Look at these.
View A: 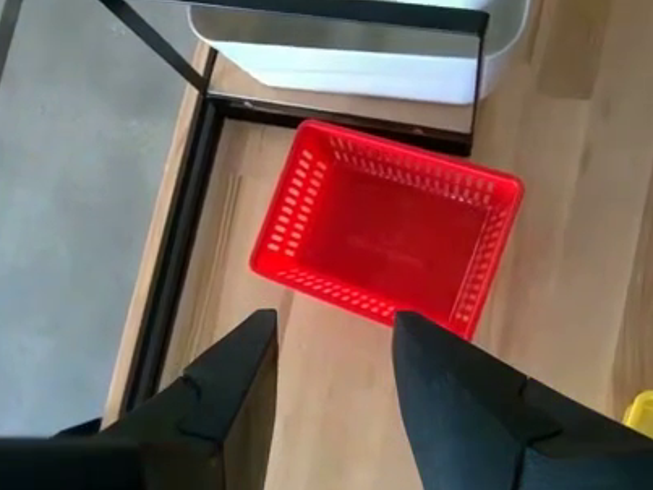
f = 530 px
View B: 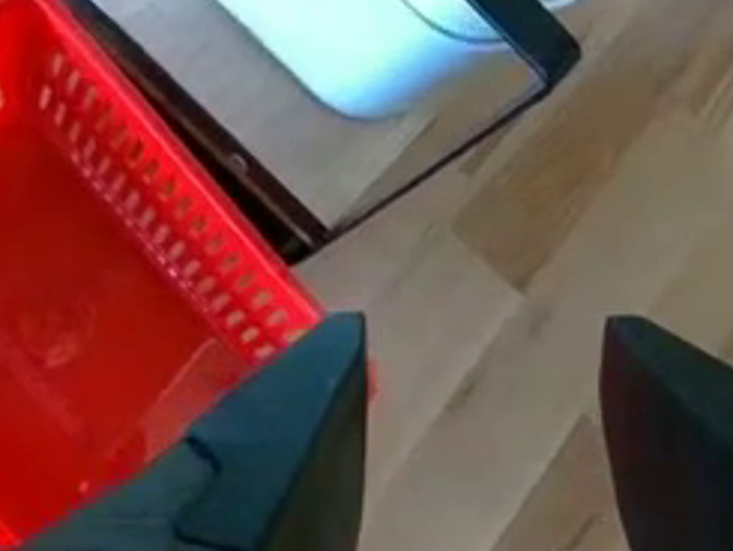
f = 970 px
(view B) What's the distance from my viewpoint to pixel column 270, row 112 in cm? From the look of it, pixel column 270, row 112 is 29.4 cm from the camera.
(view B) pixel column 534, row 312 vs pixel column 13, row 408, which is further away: Comparing pixel column 13, row 408 and pixel column 534, row 312, the more distant object is pixel column 534, row 312.
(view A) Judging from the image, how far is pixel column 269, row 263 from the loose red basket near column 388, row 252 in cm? A string stretched from pixel column 269, row 263 to the loose red basket near column 388, row 252 would measure 8.9 cm.
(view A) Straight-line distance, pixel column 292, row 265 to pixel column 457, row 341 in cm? Pixel column 457, row 341 lies at a distance from pixel column 292, row 265 of about 31.2 cm.
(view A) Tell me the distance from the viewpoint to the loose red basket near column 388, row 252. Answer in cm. Looking through the camera, the loose red basket near column 388, row 252 is about 39.3 cm away.
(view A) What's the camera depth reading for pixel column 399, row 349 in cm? Pixel column 399, row 349 has a depth from the camera of 10.1 cm.
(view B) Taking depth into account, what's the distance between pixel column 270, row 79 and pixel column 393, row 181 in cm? The estimated distance from pixel column 393, row 181 to pixel column 270, row 79 is 7.3 cm.
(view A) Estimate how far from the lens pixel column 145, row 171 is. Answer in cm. From the lens, pixel column 145, row 171 is about 142.1 cm away.
